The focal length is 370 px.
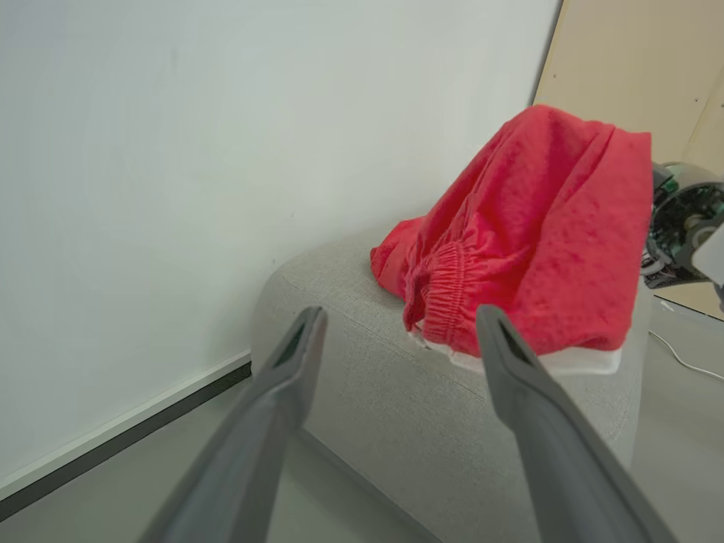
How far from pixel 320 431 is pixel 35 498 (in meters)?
0.41

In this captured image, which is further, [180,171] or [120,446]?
[120,446]

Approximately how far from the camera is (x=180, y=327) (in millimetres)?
630

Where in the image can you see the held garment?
[550,241]

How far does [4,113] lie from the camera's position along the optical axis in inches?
14.16

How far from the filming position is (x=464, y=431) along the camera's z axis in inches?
15.87

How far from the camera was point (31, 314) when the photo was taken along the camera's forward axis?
0.45 m

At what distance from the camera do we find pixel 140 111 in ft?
1.49

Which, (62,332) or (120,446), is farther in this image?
(120,446)

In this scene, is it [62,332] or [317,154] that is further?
[317,154]

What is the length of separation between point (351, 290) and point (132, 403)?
0.41m

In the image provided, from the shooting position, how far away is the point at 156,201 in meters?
0.52

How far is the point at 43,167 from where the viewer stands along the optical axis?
1.324ft

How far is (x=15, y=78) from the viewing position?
356mm

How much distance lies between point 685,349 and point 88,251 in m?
1.46

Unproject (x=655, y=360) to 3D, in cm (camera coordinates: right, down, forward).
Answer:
(83.1, 25.3, 98.3)

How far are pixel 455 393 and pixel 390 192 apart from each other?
646 mm

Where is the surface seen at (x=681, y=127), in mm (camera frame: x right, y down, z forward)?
(1027, -467, 1081)
